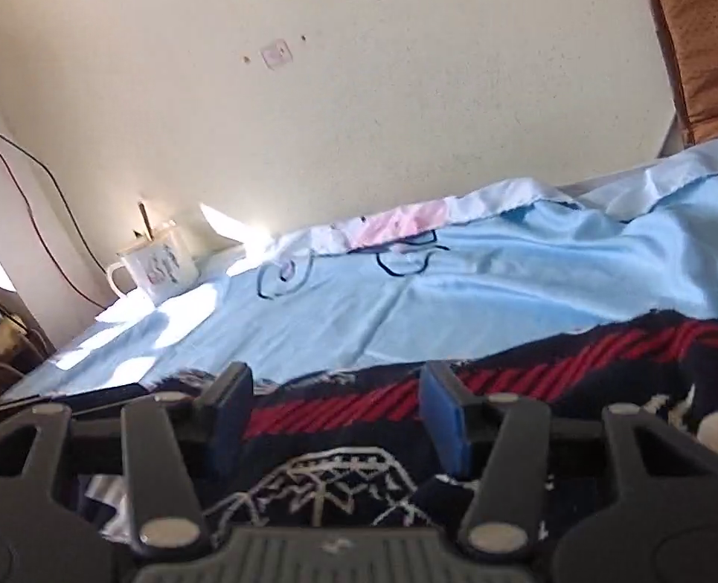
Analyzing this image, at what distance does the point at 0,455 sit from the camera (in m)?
0.069

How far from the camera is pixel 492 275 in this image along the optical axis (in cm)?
34.8

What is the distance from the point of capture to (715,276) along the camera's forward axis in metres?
0.230

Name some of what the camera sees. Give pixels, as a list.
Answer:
- red-striped band (607, 353)

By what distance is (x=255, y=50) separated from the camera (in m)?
0.507

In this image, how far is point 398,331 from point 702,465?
0.289 meters

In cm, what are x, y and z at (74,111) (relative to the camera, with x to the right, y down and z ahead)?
(-39.0, -24.1, 65.6)

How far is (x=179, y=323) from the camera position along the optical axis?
0.549 m

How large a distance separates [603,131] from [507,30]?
0.387 ft

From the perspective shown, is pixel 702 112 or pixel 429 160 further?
pixel 429 160

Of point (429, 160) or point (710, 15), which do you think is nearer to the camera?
point (710, 15)

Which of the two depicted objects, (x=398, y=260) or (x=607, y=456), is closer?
(x=607, y=456)

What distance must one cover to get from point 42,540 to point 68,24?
0.715 metres

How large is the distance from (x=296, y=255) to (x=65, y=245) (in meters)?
0.482

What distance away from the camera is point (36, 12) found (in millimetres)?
579

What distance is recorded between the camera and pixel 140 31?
54.3cm

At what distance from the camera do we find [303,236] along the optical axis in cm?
59.4

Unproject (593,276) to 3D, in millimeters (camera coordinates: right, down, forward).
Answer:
(134, -6, 297)
